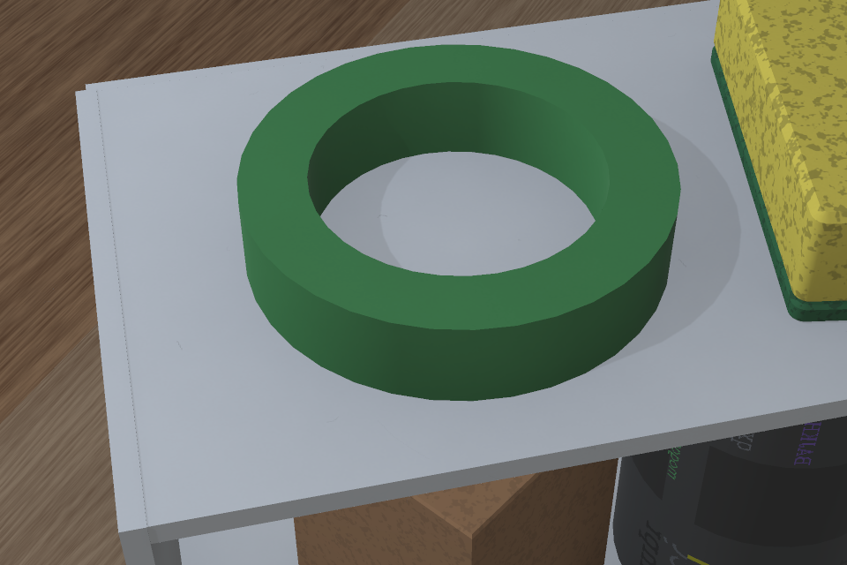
If I'm looking through this camera, how far away is point column 708, row 78 in millimeters? No need to be exact. Digits only.
443
Check: point column 771, row 477 nearer than 200 millimetres to camera?
No.
Checking: how far is point column 146, row 240 from my camera right now in millimeters? No need to be exact. Digits only.
392
